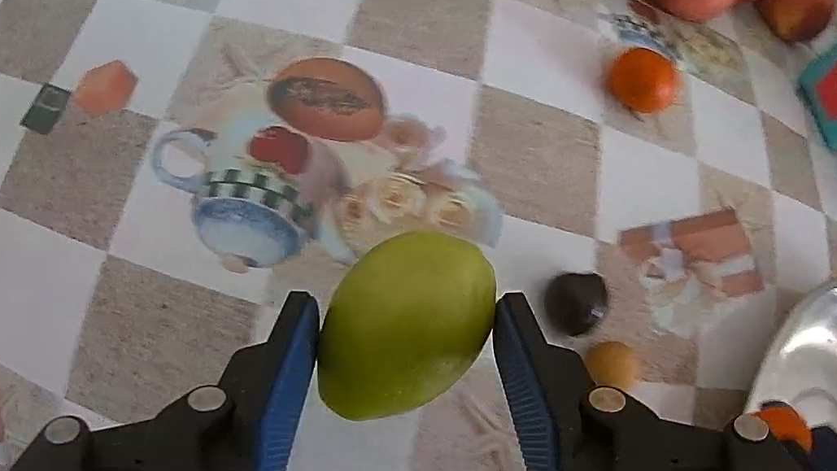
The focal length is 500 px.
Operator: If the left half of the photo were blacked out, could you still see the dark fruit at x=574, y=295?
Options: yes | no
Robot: yes
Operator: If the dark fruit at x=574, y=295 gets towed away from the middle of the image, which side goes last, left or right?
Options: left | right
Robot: left
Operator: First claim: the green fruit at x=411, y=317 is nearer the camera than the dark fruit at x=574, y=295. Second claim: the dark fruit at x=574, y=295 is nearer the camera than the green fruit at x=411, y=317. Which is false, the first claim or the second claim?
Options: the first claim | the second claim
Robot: the second claim
